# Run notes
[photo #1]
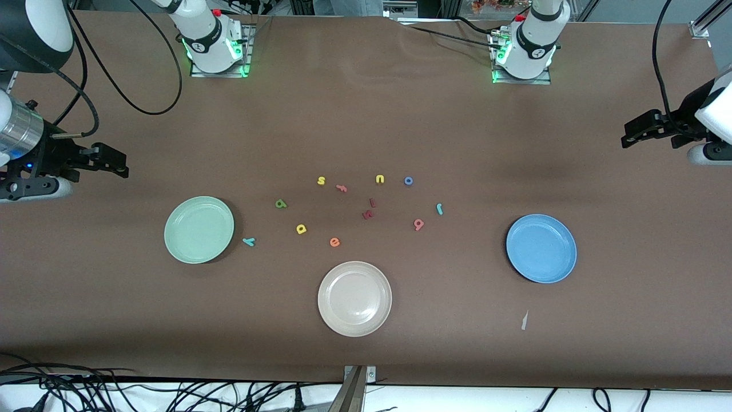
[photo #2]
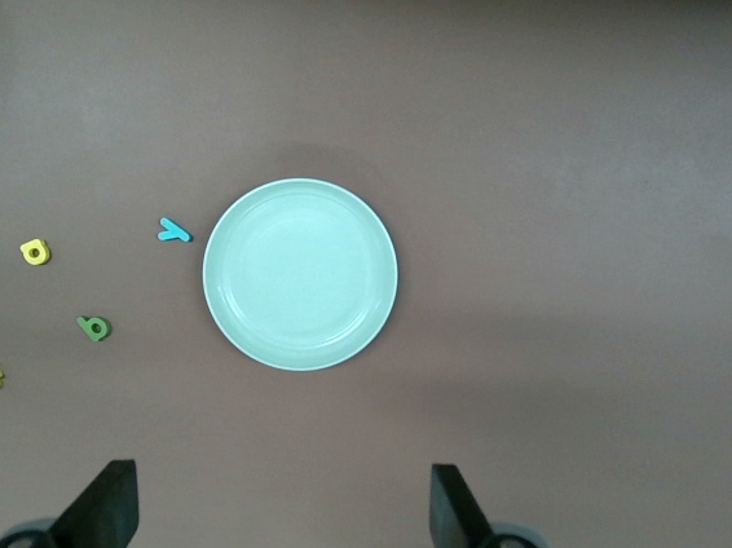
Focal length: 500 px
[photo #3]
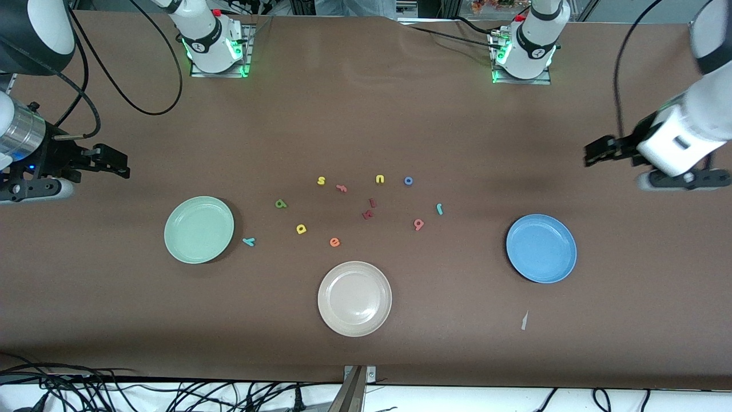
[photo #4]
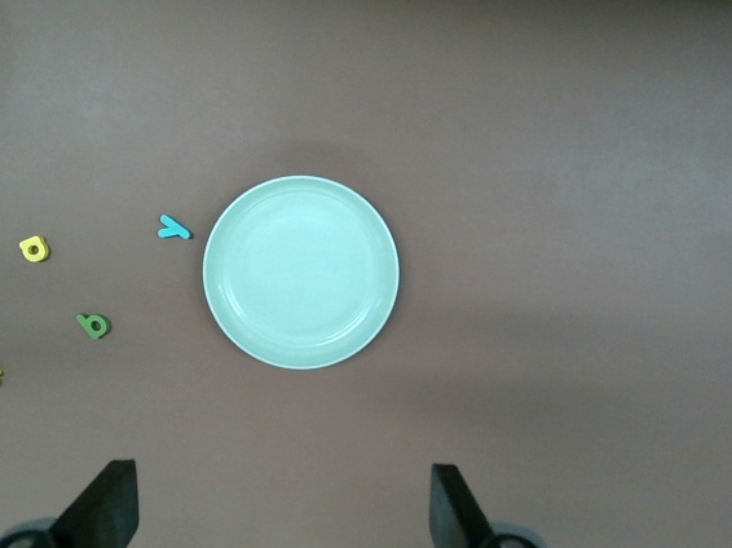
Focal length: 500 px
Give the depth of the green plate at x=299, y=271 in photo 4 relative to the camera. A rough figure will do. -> 53 cm
